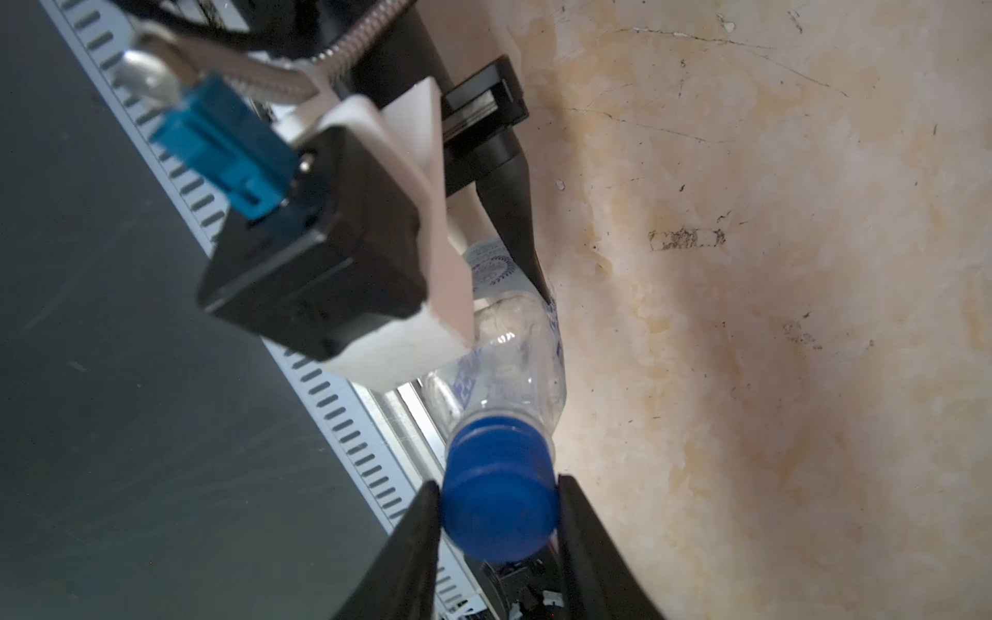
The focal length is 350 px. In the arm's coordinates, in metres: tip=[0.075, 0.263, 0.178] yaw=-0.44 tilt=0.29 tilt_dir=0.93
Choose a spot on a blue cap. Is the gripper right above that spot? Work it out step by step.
Blue cap: pixel (497, 494)
Going straight down, the gripper lands at: (488, 332)
Error right in the picture ≈ -0.001 m
Error up in the picture ≈ 0.009 m (as if seen from straight overhead; perspective puts the point's pixel below the landing spot)
Picture right, in the arm's axes = (cos(yaw), sin(yaw)) = (cos(-0.44), sin(-0.44)) = (0.905, -0.426)
Picture up, in the arm's axes = (-sin(yaw), cos(yaw)) = (0.426, 0.905)
Move = error right × picture right + error up × picture up = -0.001 × (0.905, -0.426) + 0.009 × (0.426, 0.905) = (0.003, 0.009) m
New position = tip + move = (0.075, 0.263) + (0.003, 0.009) = (0.078, 0.272) m
Length of the move = √(0.003² + 0.009²) = 0.009 m
Lined up (within 0.02 m)? 0.009 < 0.02, so yes
